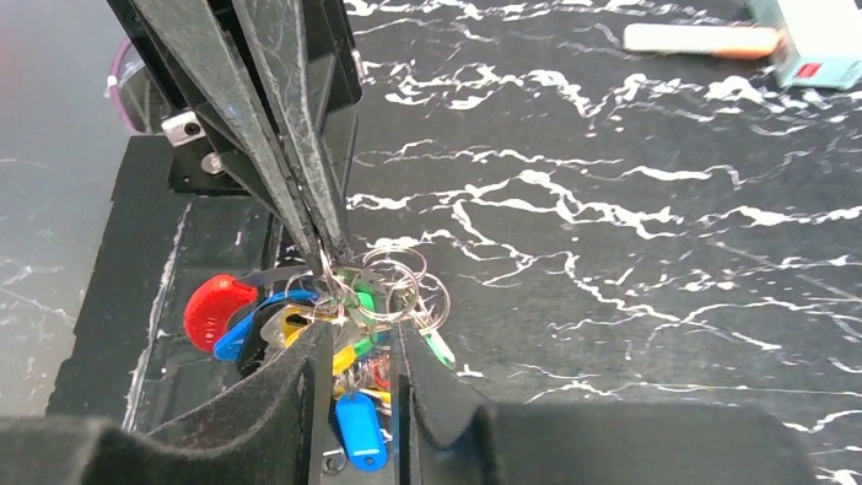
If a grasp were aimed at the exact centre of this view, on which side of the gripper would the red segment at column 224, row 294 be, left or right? Left
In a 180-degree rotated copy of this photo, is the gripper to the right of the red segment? No
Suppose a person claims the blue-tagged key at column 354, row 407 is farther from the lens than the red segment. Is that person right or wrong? Right
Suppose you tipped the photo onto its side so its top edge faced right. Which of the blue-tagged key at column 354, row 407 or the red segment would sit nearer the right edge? The red segment
